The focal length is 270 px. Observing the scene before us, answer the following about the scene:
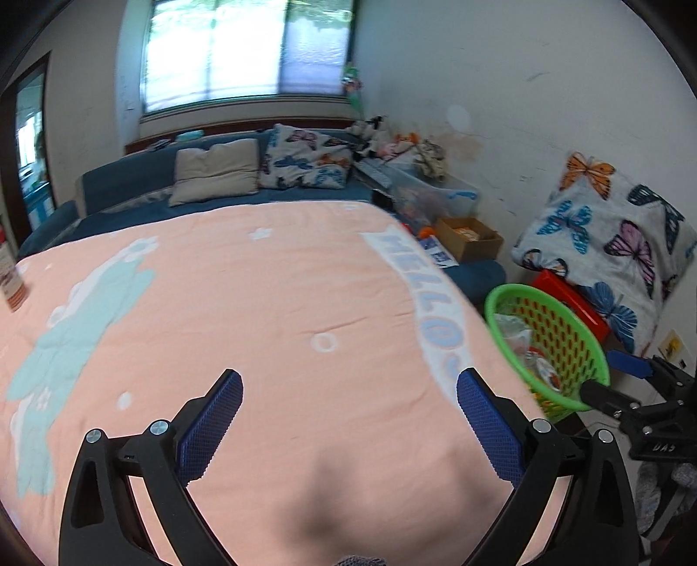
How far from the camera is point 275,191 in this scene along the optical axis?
1.55 meters

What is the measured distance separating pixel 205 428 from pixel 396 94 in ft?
6.92

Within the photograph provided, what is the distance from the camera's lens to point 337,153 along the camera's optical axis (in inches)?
66.10

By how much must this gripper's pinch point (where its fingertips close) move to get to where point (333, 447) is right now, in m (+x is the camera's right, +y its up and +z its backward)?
(-0.011, -0.092, -0.068)

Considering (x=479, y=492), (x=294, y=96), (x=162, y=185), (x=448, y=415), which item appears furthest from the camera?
(x=294, y=96)

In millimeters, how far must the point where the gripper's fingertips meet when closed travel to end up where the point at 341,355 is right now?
149

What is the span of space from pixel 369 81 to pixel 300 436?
2.52 meters

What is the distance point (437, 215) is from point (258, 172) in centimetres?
119.8

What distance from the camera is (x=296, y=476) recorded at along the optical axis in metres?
0.17

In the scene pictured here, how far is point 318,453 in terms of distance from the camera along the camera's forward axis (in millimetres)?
193

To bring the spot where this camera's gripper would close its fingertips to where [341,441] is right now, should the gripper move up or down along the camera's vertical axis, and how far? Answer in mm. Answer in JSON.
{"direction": "down", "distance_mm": 88}

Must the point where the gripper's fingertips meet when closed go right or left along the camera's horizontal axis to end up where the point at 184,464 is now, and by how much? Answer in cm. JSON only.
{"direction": "left", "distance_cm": 4.7}

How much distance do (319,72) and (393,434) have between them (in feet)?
9.54

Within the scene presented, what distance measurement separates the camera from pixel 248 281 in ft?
1.17

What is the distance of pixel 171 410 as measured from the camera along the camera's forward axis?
198mm

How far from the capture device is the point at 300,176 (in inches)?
62.46

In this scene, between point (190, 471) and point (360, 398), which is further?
point (360, 398)

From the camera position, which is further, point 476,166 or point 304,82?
point 304,82

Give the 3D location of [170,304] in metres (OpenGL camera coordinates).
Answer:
(-0.237, -0.011, -0.304)

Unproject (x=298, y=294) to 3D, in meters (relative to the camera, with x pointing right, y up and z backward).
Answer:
(-0.063, 0.003, -0.344)

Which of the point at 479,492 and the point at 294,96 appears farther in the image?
the point at 294,96

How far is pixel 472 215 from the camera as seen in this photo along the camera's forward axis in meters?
1.20

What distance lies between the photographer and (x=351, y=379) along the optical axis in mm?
254

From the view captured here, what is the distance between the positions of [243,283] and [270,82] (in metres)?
2.59

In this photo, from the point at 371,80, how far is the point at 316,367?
2426 millimetres

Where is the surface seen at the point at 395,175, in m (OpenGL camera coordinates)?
(0.245, 0.624, -1.269)

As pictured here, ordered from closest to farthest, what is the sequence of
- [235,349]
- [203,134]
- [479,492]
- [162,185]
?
[479,492], [235,349], [162,185], [203,134]
